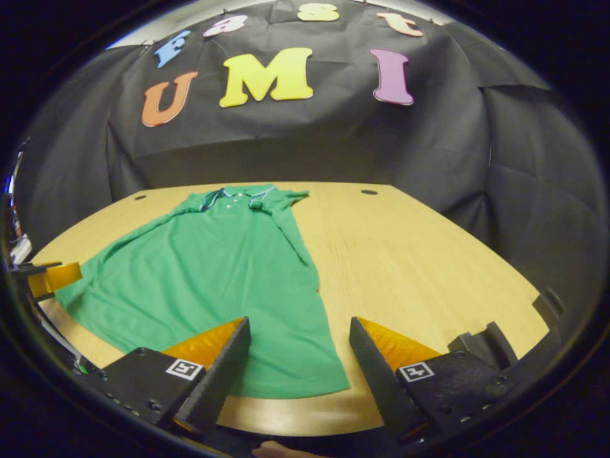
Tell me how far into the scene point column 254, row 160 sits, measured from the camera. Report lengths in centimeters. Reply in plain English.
The distance from the camera to point column 254, row 160 is 68.0 cm.
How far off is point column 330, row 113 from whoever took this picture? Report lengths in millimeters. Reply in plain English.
The camera is separated from point column 330, row 113 by 580 mm.
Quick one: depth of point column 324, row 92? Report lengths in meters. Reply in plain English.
The z-distance from the camera to point column 324, row 92 is 0.549 m.
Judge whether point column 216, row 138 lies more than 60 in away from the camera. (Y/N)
N.
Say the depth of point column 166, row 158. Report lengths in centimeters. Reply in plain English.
Along the camera's viewing axis, point column 166, row 158 is 65.2 cm out.
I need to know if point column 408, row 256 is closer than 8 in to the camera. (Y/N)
N.
